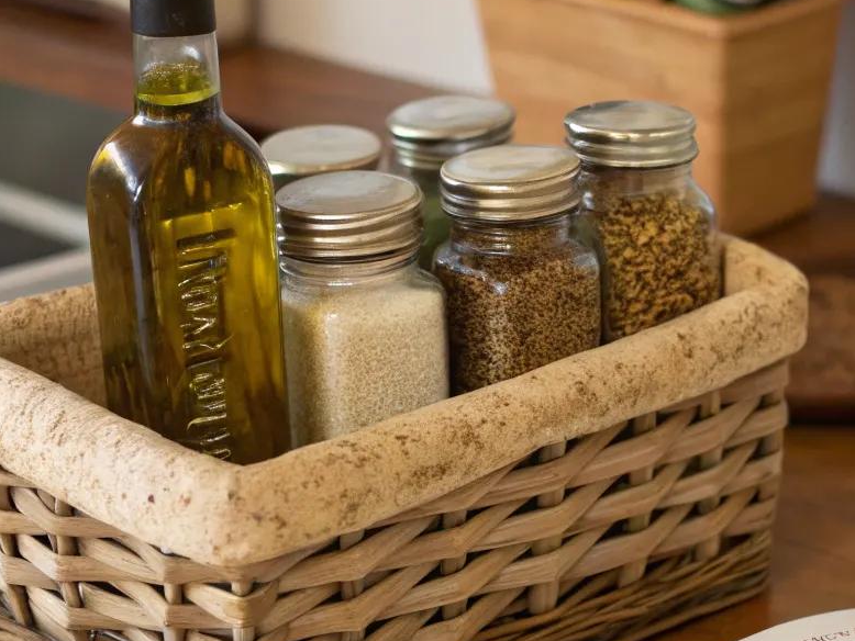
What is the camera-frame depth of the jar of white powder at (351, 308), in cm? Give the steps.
Opposite edges: (351, 170), (372, 426)
Actual size across the line of sight ≈ 10.9 cm
Size in the image = √((372 − 351)² + (426 − 170)²) = 257 px
Focal length ≈ 1850 px
Distance from the camera = focal length × actual size ÷ size in the image = 1850 × 10.9 ÷ 257 = 78.5 cm
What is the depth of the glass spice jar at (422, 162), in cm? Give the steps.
Opposite edges: (512, 112), (420, 262)
Actual size across the line of sight ≈ 8.7 cm
Size in the image = √((512 − 420)² + (262 − 112)²) = 176 px
Distance from the camera = focal length × actual size ÷ size in the image = 1850 × 8.7 ÷ 176 = 91.4 cm
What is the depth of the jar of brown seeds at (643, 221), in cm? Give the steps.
Opposite edges: (622, 101), (663, 324)
Actual size across the line of sight ≈ 10.7 cm
Size in the image = √((663 − 622)² + (324 − 101)²) = 227 px
Distance from the camera = focal length × actual size ÷ size in the image = 1850 × 10.7 ÷ 227 = 87.2 cm
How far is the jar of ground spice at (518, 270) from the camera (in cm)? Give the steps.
Opposite edges: (507, 145), (507, 381)
Actual size across the line of sight ≈ 10.5 cm
Size in the image = 381 − 145 = 236 px
Distance from the camera = focal length × actual size ÷ size in the image = 1850 × 10.5 ÷ 236 = 82.3 cm
